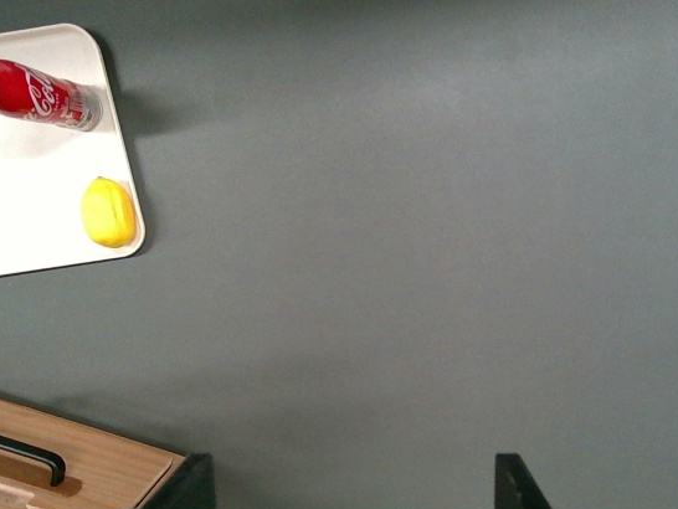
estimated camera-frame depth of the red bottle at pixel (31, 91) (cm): 46.0
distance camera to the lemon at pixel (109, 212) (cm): 55.7
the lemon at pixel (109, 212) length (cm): 8.0
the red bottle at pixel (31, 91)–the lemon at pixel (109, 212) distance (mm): 142
